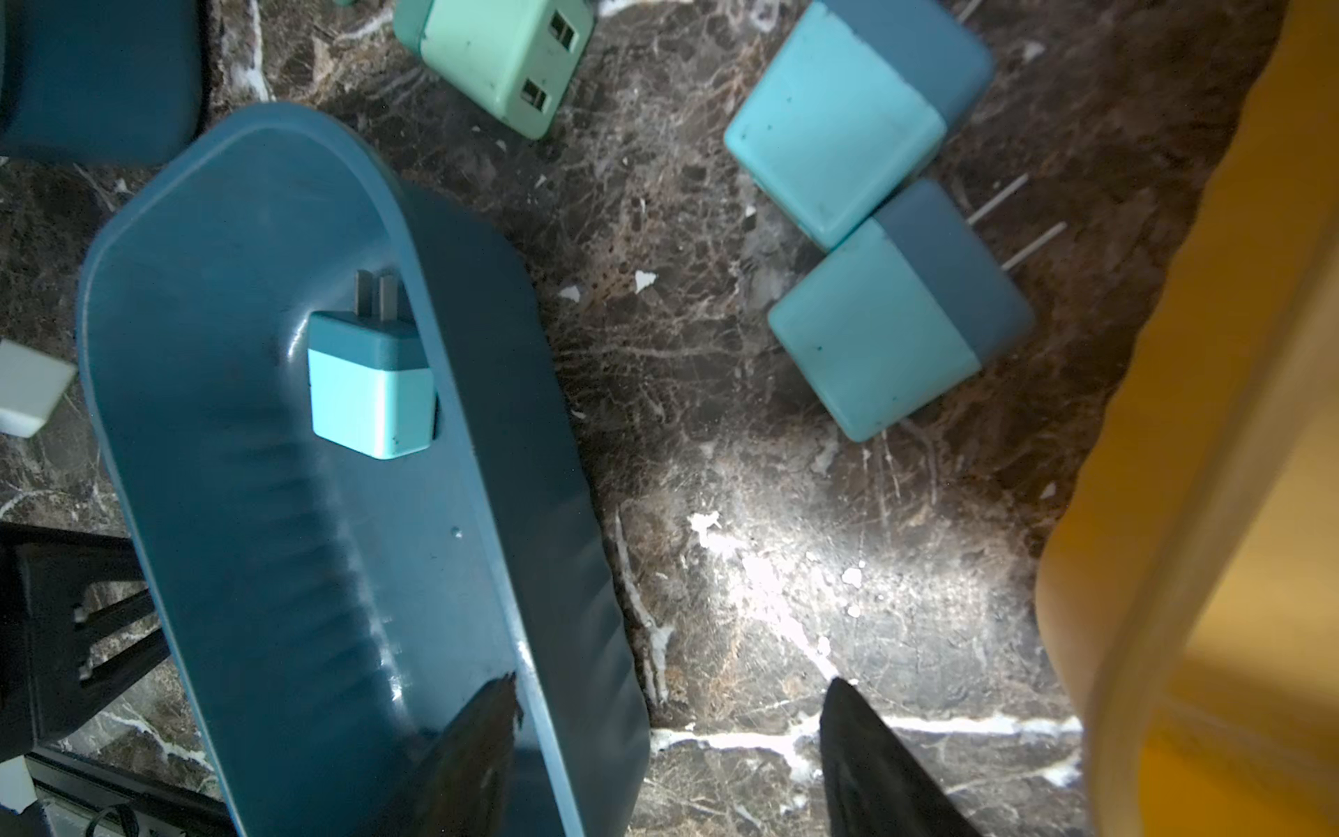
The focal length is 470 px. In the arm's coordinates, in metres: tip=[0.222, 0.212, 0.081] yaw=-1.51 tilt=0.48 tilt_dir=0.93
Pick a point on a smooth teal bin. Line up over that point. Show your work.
Smooth teal bin: pixel (356, 585)
Going straight down, the gripper lands at: (742, 553)
Gap right in the image ≈ -0.179 m
Gap up in the image ≈ -0.040 m
Image right, in the arm's axes = (cos(yaw), sin(yaw)) = (cos(-1.51), sin(-1.51)) = (0.061, -0.998)
Image up, in the arm's axes = (-sin(yaw), cos(yaw)) = (0.998, 0.061)
Move = gap right · image right + gap up · image up = -0.179 · (0.061, -0.998) + (-0.040) · (0.998, 0.061) = (-0.051, 0.176) m
New position = tip + move = (0.222, 0.212) + (-0.051, 0.176) = (0.171, 0.388) m
Length of the move = √((-0.051)² + 0.176²) = 0.183 m
Already lined up (within 0.02 m)? 0.183 ≥ 0.02, so no
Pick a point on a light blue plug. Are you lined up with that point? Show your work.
Light blue plug: pixel (374, 393)
Going straight down, the gripper lands at: (742, 553)
Gap right in the image ≈ -0.124 m
Gap up in the image ≈ 0.049 m
Image right, in the arm's axes = (cos(yaw), sin(yaw)) = (cos(-1.51), sin(-1.51)) = (0.061, -0.998)
Image up, in the arm's axes = (-sin(yaw), cos(yaw)) = (0.998, 0.061)
Move = gap right · image right + gap up · image up = -0.124 · (0.061, -0.998) + 0.049 · (0.998, 0.061) = (0.041, 0.127) m
New position = tip + move = (0.222, 0.212) + (0.041, 0.127) = (0.263, 0.339) m
Length of the move = √(0.041² + 0.127²) = 0.133 m
Lined up (within 0.02 m)? 0.133 ≥ 0.02, so no
